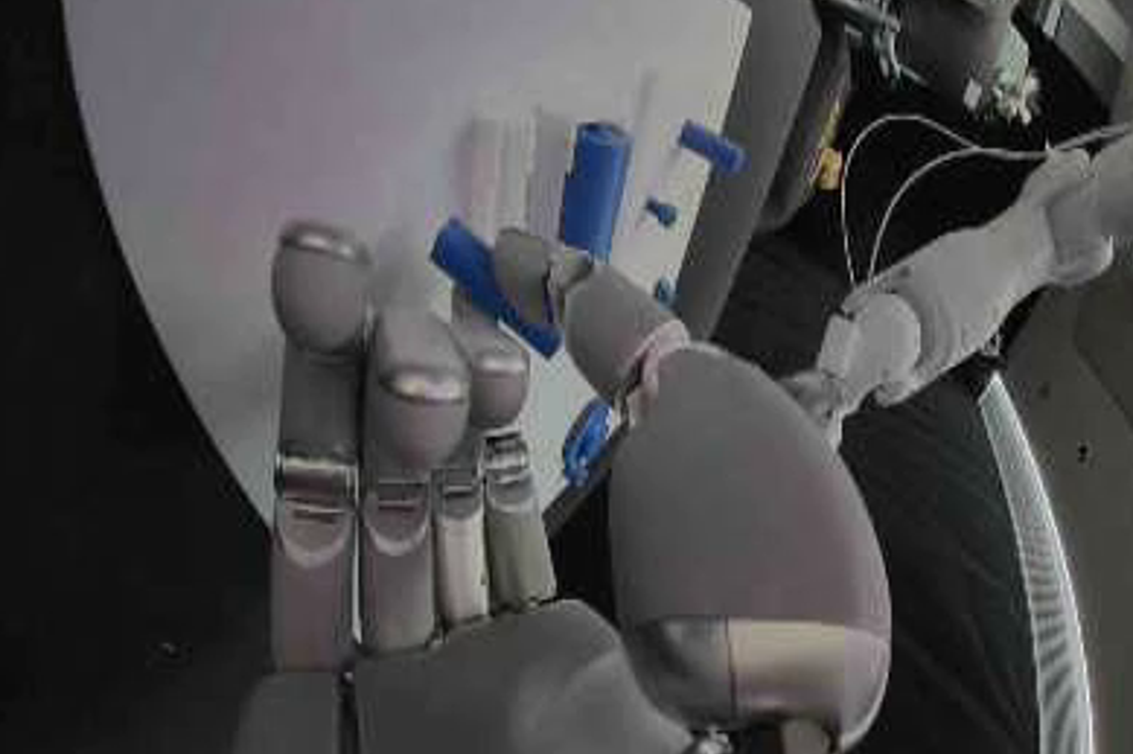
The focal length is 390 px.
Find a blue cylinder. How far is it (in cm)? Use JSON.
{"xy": [595, 179], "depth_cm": 15.6}
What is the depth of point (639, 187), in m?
0.240
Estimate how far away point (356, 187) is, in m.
0.109
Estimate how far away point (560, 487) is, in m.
0.433
